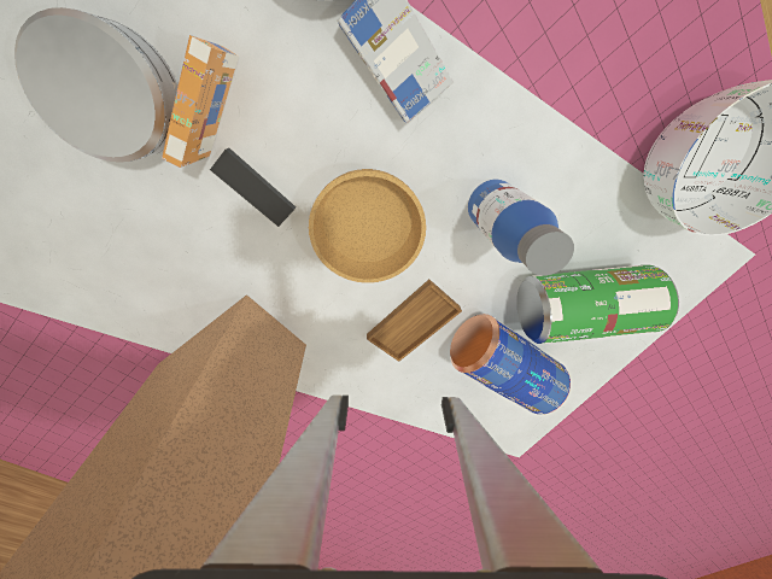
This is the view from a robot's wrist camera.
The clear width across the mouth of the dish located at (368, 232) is 9.0 cm.
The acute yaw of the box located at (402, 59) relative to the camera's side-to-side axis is 52°.
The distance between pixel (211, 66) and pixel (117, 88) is 6.5 cm.
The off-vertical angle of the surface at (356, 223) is 90°.
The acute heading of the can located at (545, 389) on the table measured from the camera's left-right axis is 37°.
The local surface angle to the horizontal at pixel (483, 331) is 90°.
